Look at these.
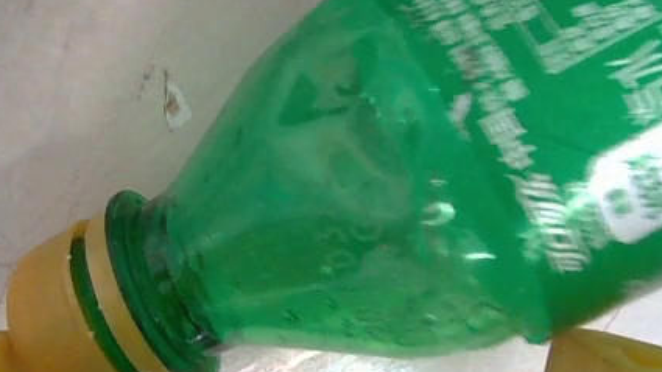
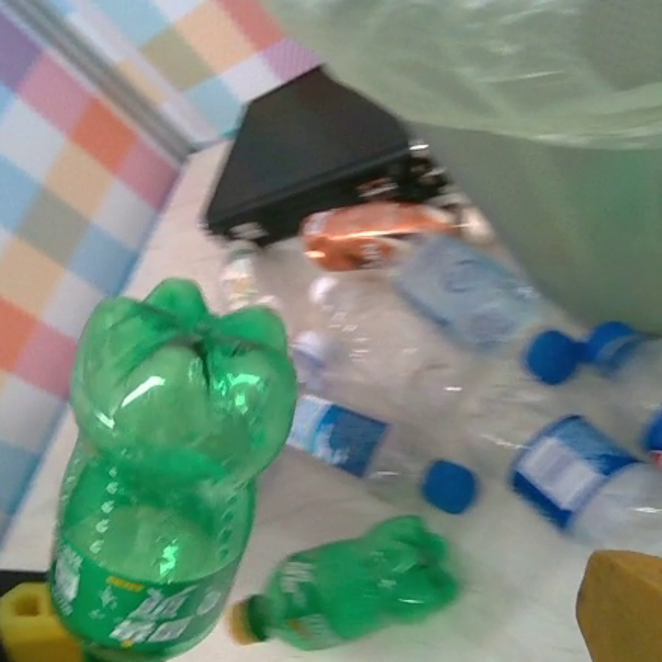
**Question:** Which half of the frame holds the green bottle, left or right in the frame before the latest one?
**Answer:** right

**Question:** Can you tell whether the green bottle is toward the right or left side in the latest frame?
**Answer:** left

